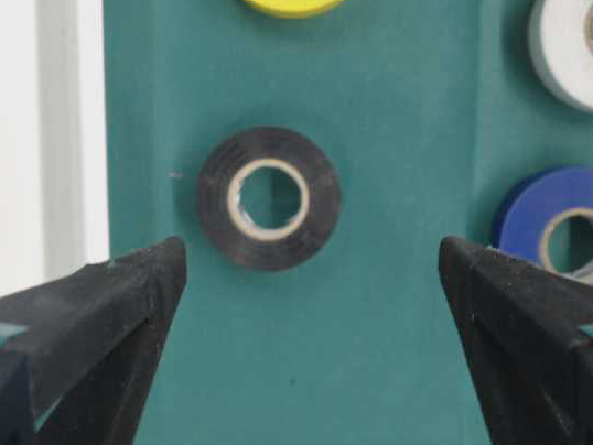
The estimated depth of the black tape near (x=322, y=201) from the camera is 322mm.
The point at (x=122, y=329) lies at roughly 124mm from the camera.
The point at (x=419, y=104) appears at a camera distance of 336mm.
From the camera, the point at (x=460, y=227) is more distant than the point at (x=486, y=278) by 209mm.
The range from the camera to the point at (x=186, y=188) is 339mm.
